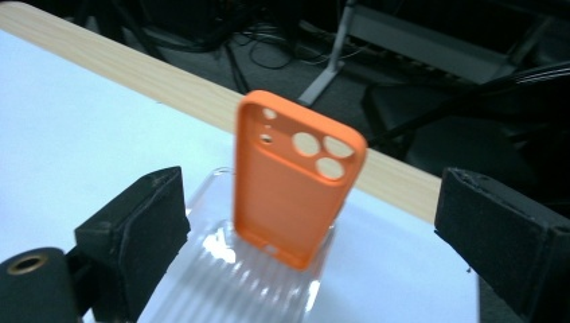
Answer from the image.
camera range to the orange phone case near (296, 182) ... 0.19 metres
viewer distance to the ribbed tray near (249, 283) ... 0.24 metres
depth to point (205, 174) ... 0.31 metres
